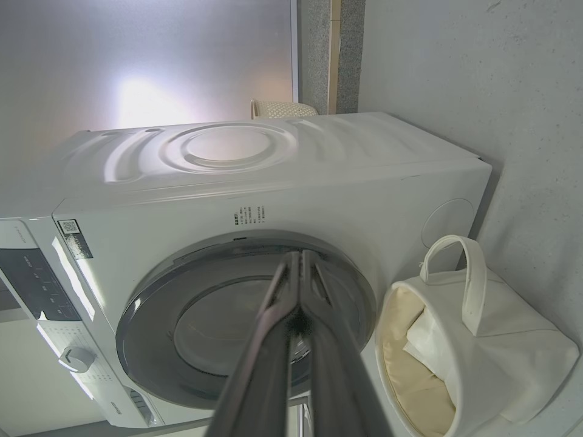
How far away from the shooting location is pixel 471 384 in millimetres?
396

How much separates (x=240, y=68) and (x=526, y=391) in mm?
1315

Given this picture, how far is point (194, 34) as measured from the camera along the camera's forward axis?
1.135 meters

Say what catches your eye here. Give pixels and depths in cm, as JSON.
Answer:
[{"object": "frosted pale wall", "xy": [35, 91], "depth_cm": 109.8}]

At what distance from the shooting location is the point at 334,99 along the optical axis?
104.5 centimetres

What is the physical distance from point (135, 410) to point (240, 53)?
1231 millimetres

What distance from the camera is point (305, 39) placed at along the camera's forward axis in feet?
3.690

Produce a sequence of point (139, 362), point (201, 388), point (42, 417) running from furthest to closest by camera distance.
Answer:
1. point (42, 417)
2. point (201, 388)
3. point (139, 362)

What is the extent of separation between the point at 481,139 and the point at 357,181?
288 mm

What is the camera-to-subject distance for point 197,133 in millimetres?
629

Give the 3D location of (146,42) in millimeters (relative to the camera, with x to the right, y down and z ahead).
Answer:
(-544, -659, 1112)

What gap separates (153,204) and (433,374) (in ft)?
2.150

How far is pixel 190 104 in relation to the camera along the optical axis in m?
1.246

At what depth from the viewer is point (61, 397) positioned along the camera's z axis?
141.3 centimetres

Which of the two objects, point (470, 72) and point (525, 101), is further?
point (470, 72)

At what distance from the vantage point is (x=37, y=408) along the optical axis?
139.7 centimetres

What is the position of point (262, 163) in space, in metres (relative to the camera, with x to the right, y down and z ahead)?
(-0.051, -0.094, 0.513)

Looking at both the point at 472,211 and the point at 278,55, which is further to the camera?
the point at 278,55
